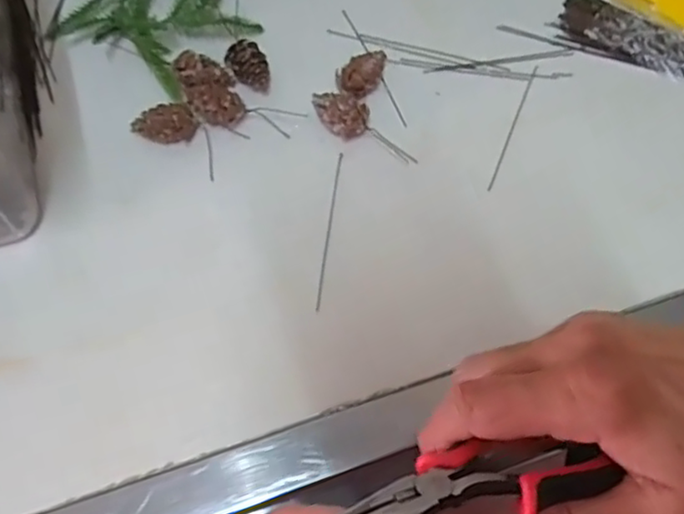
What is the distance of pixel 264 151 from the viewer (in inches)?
15.55

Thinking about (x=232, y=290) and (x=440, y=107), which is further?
(x=440, y=107)

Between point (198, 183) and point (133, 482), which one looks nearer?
point (133, 482)

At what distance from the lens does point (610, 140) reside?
16.01 inches

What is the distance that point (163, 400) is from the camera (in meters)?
0.335

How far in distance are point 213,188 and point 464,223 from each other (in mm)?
146

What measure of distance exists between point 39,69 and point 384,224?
0.241 m

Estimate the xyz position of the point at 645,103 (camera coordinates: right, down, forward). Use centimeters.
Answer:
(19.1, -9.7, 41.7)

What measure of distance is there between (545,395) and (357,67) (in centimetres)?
24.3

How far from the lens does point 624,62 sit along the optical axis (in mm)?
426

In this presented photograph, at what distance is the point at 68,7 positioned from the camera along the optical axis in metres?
0.438

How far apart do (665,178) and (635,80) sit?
7.0 centimetres

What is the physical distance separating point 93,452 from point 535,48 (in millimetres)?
356

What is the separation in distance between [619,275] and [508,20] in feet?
0.617

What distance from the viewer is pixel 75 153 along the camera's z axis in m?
0.398

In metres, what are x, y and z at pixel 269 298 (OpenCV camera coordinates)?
(-0.039, 0.022, 0.358)

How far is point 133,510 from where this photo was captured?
0.316 meters

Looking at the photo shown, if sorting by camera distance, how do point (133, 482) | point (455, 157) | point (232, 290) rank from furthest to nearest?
point (455, 157), point (232, 290), point (133, 482)

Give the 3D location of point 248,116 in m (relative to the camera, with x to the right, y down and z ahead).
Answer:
(-0.057, -0.085, 0.403)

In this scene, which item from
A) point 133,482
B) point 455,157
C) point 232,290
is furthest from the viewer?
point 455,157

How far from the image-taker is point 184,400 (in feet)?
1.101

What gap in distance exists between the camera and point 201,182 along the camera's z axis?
0.386 meters

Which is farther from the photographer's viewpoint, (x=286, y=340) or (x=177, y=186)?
(x=177, y=186)
